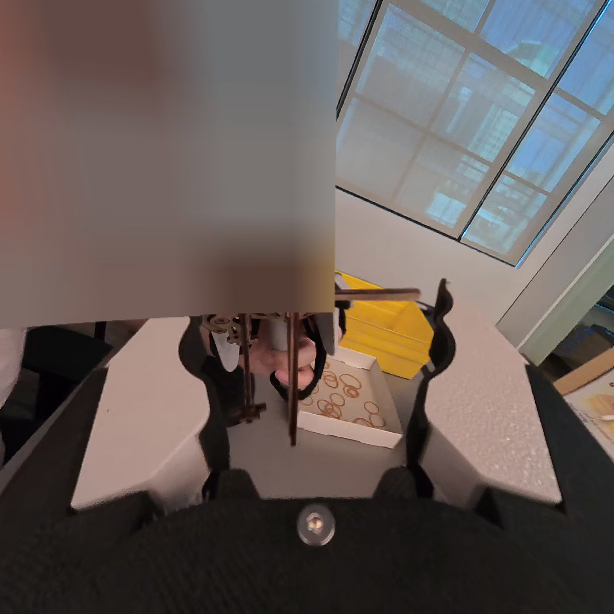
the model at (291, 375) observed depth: 17cm.
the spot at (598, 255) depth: 276cm.
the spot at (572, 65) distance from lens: 240cm.
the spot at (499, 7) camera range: 225cm.
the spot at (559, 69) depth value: 242cm.
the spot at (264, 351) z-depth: 27cm.
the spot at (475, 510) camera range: 6cm.
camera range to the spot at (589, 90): 248cm.
